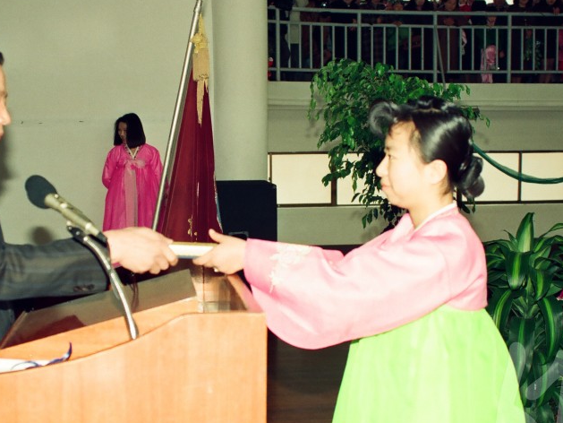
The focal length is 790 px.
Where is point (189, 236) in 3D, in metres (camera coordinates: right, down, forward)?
(-0.27, 0.07, 2.33)

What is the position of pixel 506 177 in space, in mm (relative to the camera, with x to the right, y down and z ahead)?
(2580, -385, 9198)

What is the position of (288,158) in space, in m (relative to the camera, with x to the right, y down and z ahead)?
(0.08, -0.59, 8.69)

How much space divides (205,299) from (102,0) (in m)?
4.45

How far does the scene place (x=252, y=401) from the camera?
3.78 ft

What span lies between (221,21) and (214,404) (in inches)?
179

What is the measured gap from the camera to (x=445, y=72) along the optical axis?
25.5ft

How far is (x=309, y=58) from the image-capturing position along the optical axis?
25.9 feet

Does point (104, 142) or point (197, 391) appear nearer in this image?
point (197, 391)

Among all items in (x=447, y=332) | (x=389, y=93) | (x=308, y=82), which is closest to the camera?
(x=447, y=332)

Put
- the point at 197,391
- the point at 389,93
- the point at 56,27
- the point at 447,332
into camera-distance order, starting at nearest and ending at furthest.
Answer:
the point at 197,391
the point at 447,332
the point at 389,93
the point at 56,27

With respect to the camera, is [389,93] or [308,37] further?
[308,37]

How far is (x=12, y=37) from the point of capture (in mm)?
5456

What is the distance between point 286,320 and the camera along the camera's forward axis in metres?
1.42

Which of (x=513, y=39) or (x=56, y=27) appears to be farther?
(x=513, y=39)

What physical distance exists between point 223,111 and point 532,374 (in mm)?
3066

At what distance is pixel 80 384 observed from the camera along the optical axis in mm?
1112

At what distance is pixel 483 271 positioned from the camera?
1485 mm

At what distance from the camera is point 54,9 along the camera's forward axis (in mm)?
5503

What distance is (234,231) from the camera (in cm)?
447

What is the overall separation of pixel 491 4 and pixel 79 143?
481 cm

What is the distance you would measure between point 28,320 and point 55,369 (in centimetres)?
47

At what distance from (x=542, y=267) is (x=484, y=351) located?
178cm
